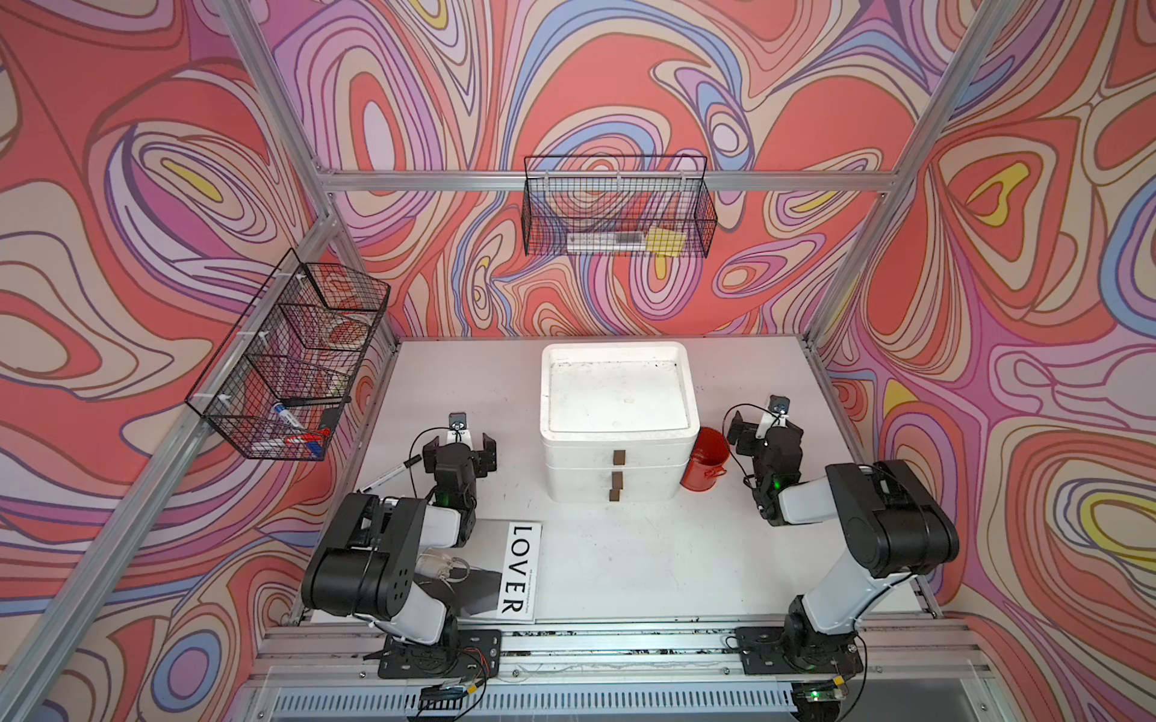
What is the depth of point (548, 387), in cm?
78.9
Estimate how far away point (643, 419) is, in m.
0.769
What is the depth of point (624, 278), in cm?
112.4
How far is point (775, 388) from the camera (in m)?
1.126
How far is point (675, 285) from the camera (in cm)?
114.5
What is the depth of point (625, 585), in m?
0.827
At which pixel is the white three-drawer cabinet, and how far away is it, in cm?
(619, 421), 76.9 cm
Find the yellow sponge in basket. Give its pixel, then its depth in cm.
(663, 240), 92.6 cm
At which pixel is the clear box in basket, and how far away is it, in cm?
(610, 241), 82.8 cm
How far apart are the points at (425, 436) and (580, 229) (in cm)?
58.0
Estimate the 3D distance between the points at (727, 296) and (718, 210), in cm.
25.3
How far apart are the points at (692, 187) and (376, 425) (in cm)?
89.1
